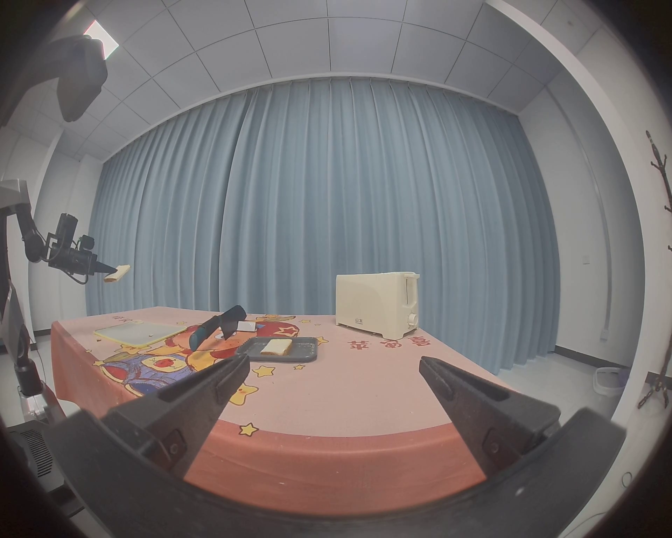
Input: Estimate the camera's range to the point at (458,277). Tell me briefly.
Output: The depth is 1.16 metres.
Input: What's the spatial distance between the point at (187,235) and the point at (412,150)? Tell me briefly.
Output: Approximately 1.92 metres.
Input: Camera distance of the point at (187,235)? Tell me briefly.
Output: About 1.25 metres.
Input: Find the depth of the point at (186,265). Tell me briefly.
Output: Maybe 1.24 metres.
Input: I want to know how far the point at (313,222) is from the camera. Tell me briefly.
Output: Depth: 1.21 metres.
